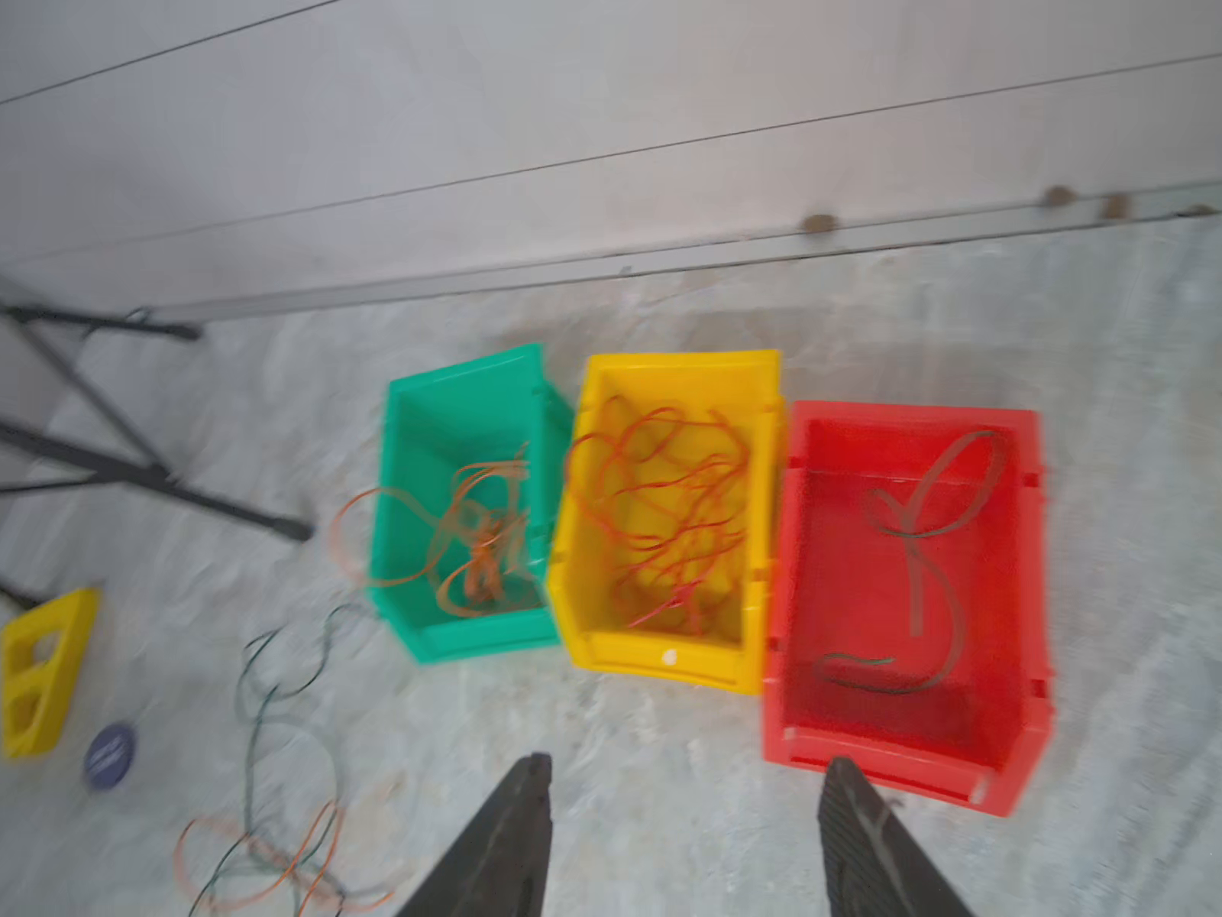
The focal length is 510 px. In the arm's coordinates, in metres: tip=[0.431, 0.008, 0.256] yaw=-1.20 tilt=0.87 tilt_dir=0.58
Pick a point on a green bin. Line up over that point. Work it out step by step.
Green bin: pixel (470, 412)
Going straight down, the gripper lands at: (772, 732)
Offset right in the image ≈ -0.212 m
Offset up in the image ≈ 0.203 m
Image right, in the arm's axes = (cos(yaw), sin(yaw)) = (cos(-1.20), sin(-1.20)) = (0.362, -0.932)
Image up, in the arm's axes = (-sin(yaw), cos(yaw)) = (0.932, 0.362)
Move = offset right × image right + offset up × image up = -0.212 × (0.362, -0.932) + 0.203 × (0.932, 0.362) = (0.112, 0.271) m
Target = tip + move = (0.431, 0.008) + (0.112, 0.271) = (0.543, 0.279) m
Length of the move = √(0.112² + 0.271²) = 0.293 m
Lined up before the move (within 0.02 m)? 0.293 ≥ 0.02, so no
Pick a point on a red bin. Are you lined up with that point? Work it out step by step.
Red bin: pixel (908, 676)
Going straight down, the gripper lands at: (772, 732)
Offset right in the image ≈ 0.078 m
Offset up in the image ≈ 0.028 m
Image right, in the arm's axes = (cos(yaw), sin(yaw)) = (cos(-1.20), sin(-1.20)) = (0.362, -0.932)
Image up, in the arm's axes = (-sin(yaw), cos(yaw)) = (0.932, 0.362)
Move = offset right × image right + offset up × image up = 0.078 × (0.362, -0.932) + 0.028 × (0.932, 0.362) = (0.054, -0.063) m
Target = tip + move = (0.431, 0.008) + (0.054, -0.063) = (0.485, -0.055) m
Length of the move = √(0.054² + (-0.063)²) = 0.083 m
Lined up (within 0.02 m)? 0.083 ≥ 0.02, so no
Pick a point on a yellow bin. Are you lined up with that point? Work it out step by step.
Yellow bin: pixel (633, 383)
Going straight down, the gripper lands at: (772, 732)
Offset right in the image ≈ -0.077 m
Offset up in the image ≈ 0.196 m
Image right, in the arm's axes = (cos(yaw), sin(yaw)) = (cos(-1.20), sin(-1.20)) = (0.362, -0.932)
Image up, in the arm's axes = (-sin(yaw), cos(yaw)) = (0.932, 0.362)
Move = offset right × image right + offset up × image up = -0.077 × (0.362, -0.932) + 0.196 × (0.932, 0.362) = (0.155, 0.143) m
Target = tip + move = (0.431, 0.008) + (0.155, 0.143) = (0.586, 0.151) m
Length of the move = √(0.155² + 0.143²) = 0.211 m
Lined up (within 0.02 m)? 0.211 ≥ 0.02, so no
